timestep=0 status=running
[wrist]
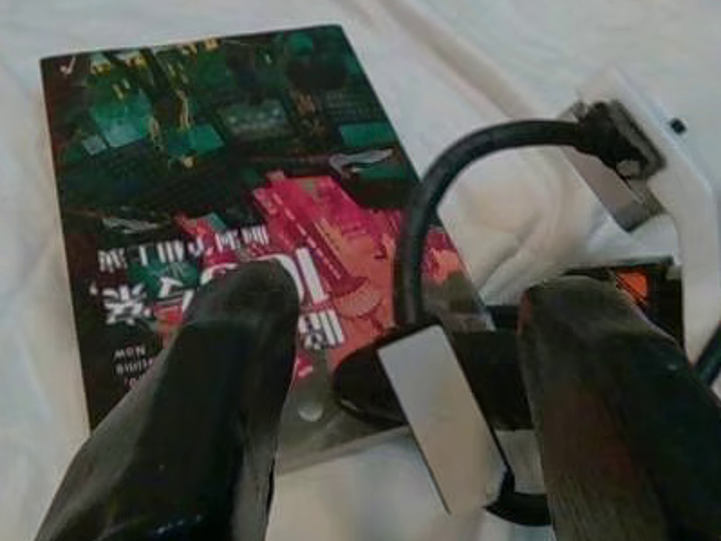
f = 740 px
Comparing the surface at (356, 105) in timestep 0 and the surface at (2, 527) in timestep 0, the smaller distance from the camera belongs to the surface at (2, 527) in timestep 0.
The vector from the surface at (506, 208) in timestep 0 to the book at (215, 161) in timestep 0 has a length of 11.8 cm.
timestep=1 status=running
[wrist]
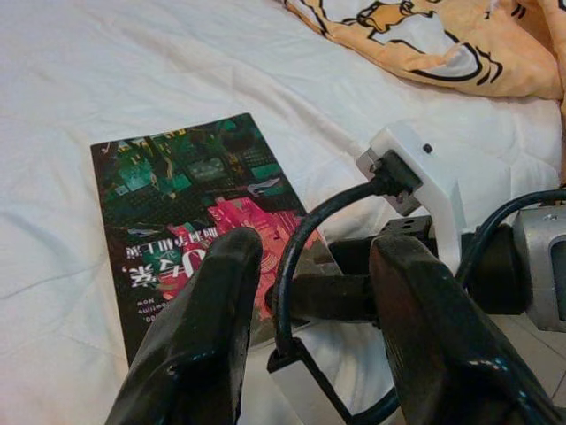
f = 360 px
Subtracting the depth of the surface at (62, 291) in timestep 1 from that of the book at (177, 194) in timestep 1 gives 4.6 cm.
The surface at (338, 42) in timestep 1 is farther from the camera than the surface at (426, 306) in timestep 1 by 38.1 cm.
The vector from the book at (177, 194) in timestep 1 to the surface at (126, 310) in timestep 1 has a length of 8.8 cm.
